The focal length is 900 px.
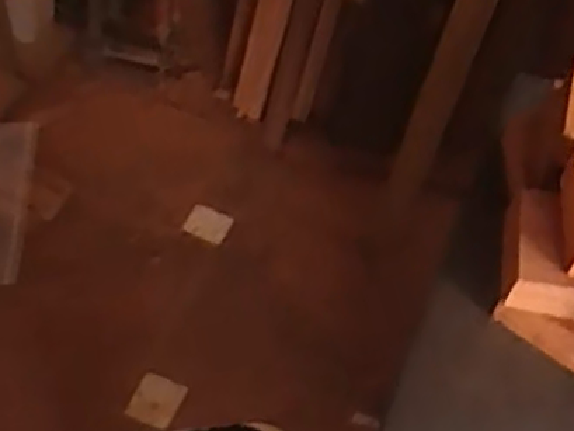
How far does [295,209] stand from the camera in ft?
4.989

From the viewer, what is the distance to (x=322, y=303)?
1.409 m

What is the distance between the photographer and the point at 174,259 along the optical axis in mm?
1455

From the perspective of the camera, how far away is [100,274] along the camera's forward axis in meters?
1.425

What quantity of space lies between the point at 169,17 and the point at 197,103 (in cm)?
16.3

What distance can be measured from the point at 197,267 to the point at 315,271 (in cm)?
18.9

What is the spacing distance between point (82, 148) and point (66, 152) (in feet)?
0.091

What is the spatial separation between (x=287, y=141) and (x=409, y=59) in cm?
27.3

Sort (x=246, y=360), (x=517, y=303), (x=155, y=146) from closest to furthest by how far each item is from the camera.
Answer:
(x=517, y=303), (x=246, y=360), (x=155, y=146)

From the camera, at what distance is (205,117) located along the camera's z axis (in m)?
1.645

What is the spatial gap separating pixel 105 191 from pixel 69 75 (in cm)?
27.1

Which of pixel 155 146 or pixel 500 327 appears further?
pixel 155 146

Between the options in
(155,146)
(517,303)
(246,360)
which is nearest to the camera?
(517,303)

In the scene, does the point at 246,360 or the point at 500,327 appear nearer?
the point at 500,327

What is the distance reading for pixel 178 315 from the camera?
1392 mm

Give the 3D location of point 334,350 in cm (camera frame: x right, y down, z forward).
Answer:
(7.2, 20.3, 136.8)

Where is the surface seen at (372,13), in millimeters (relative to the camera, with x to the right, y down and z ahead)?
(143, -339, 1495)

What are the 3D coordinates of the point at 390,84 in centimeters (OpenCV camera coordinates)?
(17.6, -22.2, 151.6)

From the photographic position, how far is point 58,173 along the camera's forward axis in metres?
1.509

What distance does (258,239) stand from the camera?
4.832 ft

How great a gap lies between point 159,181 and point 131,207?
0.230 ft

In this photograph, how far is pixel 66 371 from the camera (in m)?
1.345

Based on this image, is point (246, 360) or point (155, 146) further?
point (155, 146)
